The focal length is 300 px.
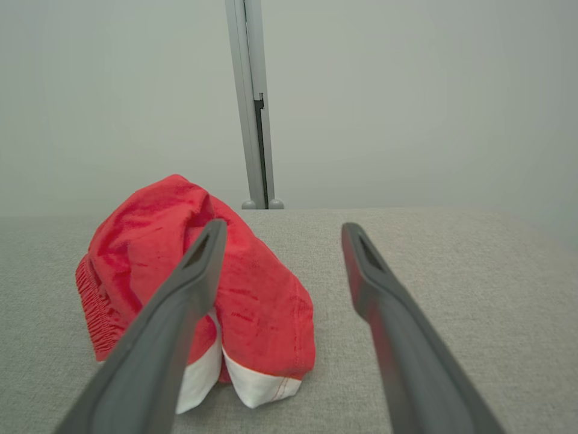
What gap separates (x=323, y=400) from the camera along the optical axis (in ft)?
0.64

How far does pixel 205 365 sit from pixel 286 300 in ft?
0.22

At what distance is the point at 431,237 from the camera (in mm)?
361

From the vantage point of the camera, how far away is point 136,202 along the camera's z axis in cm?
20.9

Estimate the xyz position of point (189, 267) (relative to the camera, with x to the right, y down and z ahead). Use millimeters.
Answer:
(-29, 15, 85)

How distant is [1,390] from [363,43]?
0.69 m

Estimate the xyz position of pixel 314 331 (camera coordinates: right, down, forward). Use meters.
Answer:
(0.021, 0.093, 0.241)

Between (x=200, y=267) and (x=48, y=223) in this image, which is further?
(x=48, y=223)

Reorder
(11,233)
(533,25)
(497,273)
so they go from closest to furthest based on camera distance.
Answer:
(497,273) → (11,233) → (533,25)

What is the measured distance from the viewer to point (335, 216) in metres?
0.43

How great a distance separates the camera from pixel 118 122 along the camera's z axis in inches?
26.90

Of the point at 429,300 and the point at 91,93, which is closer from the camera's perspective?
the point at 429,300

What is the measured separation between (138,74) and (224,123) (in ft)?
0.68

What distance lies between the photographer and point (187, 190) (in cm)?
22.8

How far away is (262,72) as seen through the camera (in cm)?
60.8

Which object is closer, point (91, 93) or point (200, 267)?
point (200, 267)

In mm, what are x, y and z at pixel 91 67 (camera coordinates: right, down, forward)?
(-436, -329, 630)

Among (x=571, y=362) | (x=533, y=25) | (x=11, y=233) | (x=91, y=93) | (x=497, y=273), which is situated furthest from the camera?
(x=91, y=93)

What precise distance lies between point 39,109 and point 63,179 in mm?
183

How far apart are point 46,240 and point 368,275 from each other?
47.7cm

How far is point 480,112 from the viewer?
0.60 metres

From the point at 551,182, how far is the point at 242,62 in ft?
2.41

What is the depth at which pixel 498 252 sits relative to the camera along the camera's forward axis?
32.8 centimetres
